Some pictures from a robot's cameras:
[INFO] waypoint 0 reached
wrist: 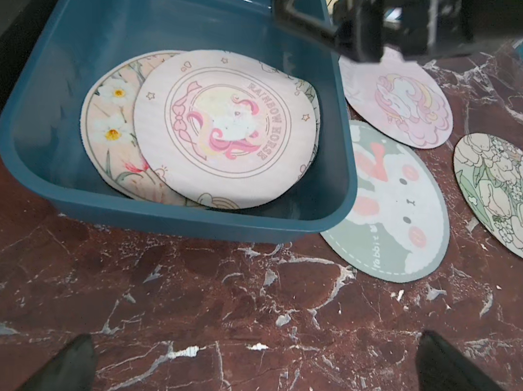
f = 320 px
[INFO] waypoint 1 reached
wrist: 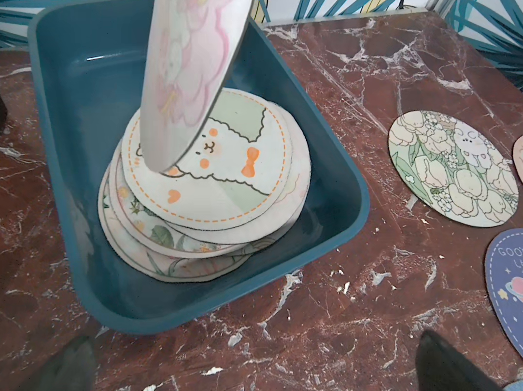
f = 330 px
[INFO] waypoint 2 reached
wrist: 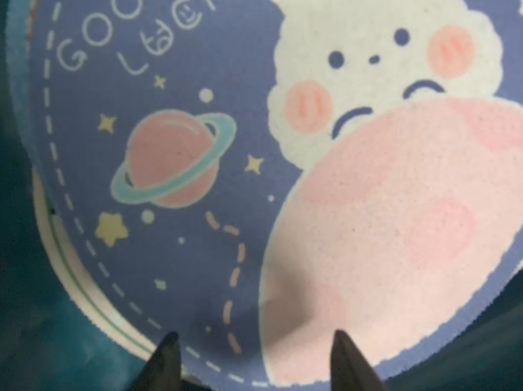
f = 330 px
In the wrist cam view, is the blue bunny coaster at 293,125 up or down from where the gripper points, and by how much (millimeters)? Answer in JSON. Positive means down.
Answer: {"down_mm": -51}
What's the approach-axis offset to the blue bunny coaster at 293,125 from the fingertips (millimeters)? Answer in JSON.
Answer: {"estimate_mm": 34}
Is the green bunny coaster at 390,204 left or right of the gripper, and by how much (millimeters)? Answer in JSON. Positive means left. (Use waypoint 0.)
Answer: {"left_mm": -144}
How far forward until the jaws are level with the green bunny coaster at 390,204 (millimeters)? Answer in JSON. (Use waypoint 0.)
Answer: {"estimate_mm": 227}
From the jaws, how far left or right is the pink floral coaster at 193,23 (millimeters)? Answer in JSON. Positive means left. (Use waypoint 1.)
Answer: {"left_mm": 34}
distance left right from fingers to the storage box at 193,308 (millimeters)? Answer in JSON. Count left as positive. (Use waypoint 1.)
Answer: {"left_mm": 41}
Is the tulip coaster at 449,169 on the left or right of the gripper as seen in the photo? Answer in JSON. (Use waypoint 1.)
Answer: {"estimate": "right"}
